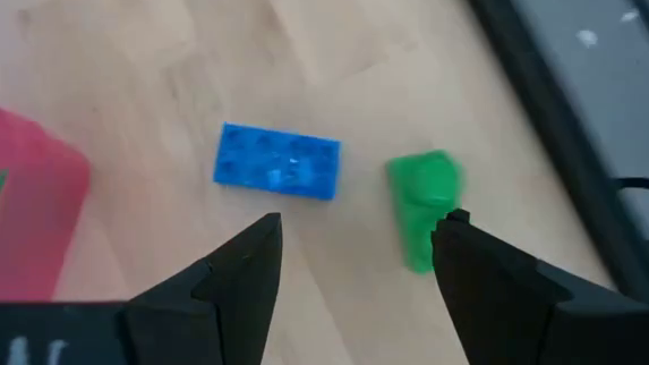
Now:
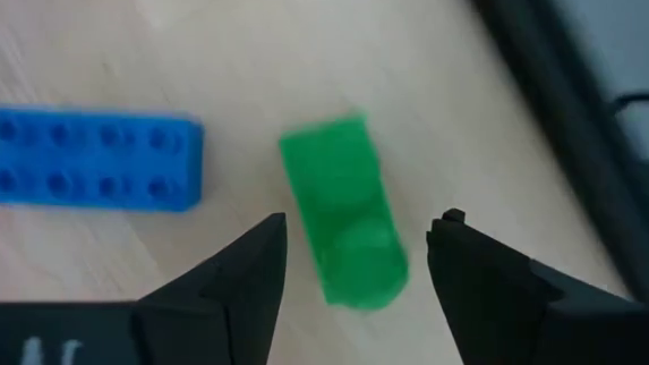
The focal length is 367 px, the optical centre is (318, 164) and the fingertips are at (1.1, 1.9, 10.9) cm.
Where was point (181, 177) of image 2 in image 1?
[332, 177]
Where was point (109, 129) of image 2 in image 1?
[295, 141]
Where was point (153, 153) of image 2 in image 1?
[321, 159]
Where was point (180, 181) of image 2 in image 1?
[331, 179]
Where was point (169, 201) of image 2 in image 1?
[326, 190]
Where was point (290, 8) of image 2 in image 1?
[399, 82]
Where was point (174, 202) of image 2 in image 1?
[330, 191]
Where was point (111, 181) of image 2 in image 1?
[291, 175]
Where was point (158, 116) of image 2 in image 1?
[321, 137]
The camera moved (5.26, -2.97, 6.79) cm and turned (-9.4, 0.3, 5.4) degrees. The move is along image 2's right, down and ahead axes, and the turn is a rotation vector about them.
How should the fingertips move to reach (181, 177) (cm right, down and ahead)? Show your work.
In image 1: (332, 177)
Lens distortion: small
Without the rotation = (332, 177) rotated by (9.4, -0.3, -5.4) degrees = (328, 115)
Shift in x = 328 - 181 = 147 px
Pixels from centre = 328 - 318 = 10 px
Depth = (focal length × move right - pixels from centre × move ahead) / shift = (367 × 5.26 - 10 × 6.79) / 147 = (1930.42 - 67.9) / 147 = 1862.52 / 147 = 12.7 cm
Right of the camera = (x - centre x) × depth / focal length = (181 - 318) × 12.7 / 367 = -4.7 cm
Down from the camera = (y - centre y) × depth / focal length = (177 - 164) × 12.7 / 367 = 0.4 cm
From the fingertips = (right, down, depth) - fingertips = (-4.7, 0.4, 12.7) - (1.1, 1.9, 10.9) = (-5.8, -1.5, 1.8) cm
If I closed now, would that point be between the fingertips? no
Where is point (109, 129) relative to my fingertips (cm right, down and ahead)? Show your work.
In image 1: (295, 141)
Lens distortion: small
Without the rotation = (295, 141) rotated by (9.4, -0.3, -5.4) degrees = (288, 82)
Shift in x = 288 - 109 = 179 px
Pixels from centre = 288 - 318 = -30 px
Depth = (focal length × move right - pixels from centre × move ahead) / shift = (367 × 5.26 - (-30) × 6.79) / 179 = (1930.42 - (-203.7)) / 179 = 2134.12 / 179 = 11.9 cm
Right of the camera = (x - centre x) × depth / focal length = (109 - 318) × 11.9 / 367 = -6.8 cm
Down from the camera = (y - centre y) × depth / focal length = (129 - 164) × 11.9 / 367 = -1.1 cm
From the fingertips = (right, down, depth) - fingertips = (-6.8, -1.1, 11.9) - (1.1, 1.9, 10.9) = (-7.9, -3.0, 1.0) cm
If I closed now, would that point be between the fingertips? no
